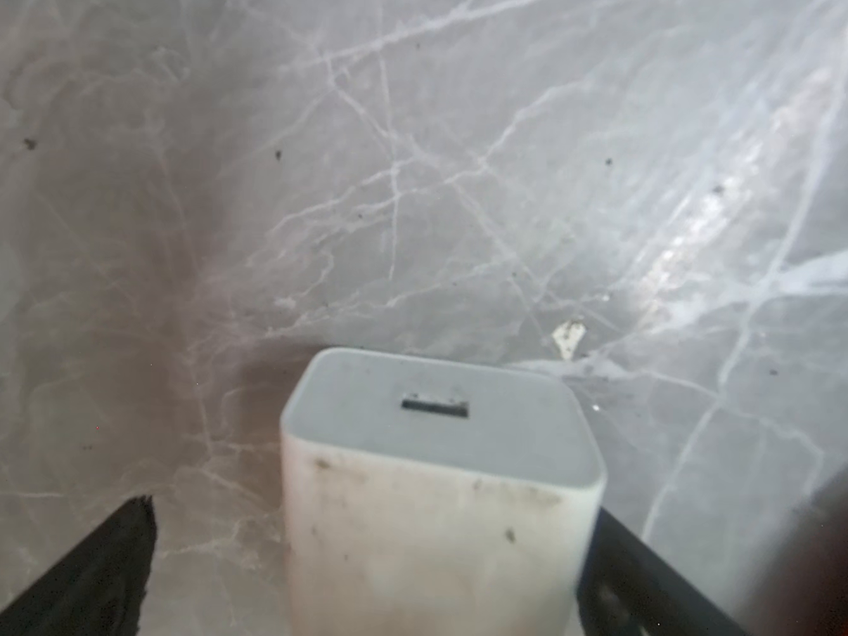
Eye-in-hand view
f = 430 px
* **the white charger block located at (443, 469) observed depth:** 7 centimetres
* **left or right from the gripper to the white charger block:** right
